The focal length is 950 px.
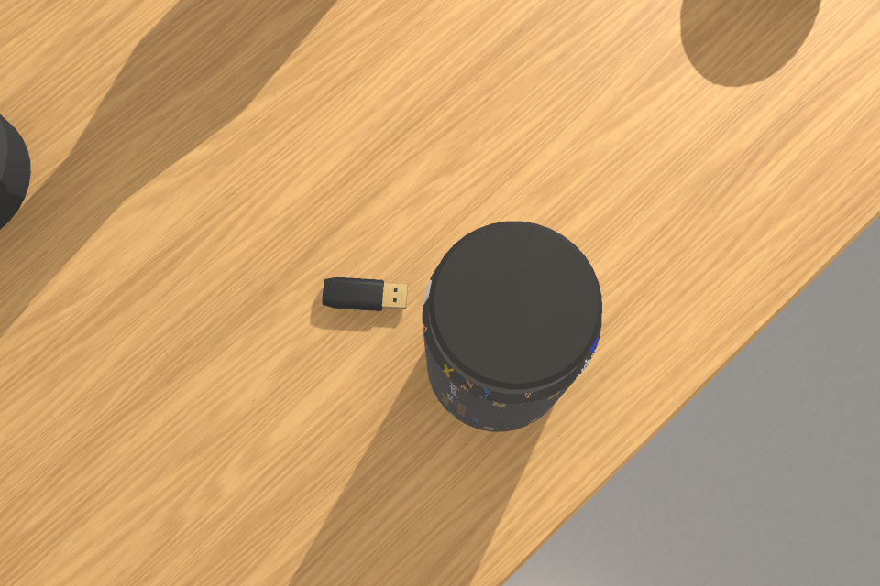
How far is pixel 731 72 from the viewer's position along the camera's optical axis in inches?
20.10

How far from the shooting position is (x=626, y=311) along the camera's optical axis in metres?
0.479

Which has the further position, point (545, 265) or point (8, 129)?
point (8, 129)

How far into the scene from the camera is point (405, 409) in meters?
0.467

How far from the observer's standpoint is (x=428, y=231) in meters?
0.489

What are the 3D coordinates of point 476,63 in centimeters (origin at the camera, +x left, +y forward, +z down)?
(-2.0, 51.2, -12.4)

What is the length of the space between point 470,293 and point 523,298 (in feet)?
0.064

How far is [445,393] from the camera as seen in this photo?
1.350ft

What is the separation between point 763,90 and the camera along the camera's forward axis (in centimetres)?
50.8

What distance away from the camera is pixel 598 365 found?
1.549ft

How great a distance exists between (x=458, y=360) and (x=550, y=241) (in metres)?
0.056

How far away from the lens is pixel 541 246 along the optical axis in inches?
13.84

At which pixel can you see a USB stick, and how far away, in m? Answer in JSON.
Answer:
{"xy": [363, 294], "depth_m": 0.472}

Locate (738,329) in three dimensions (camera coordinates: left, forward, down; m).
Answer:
(-0.150, 0.476, 0.018)

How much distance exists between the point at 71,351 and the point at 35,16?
19.0 centimetres

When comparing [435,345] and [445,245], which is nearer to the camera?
[435,345]

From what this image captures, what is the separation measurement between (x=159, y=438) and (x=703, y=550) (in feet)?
2.891

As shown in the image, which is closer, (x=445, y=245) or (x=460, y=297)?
(x=460, y=297)
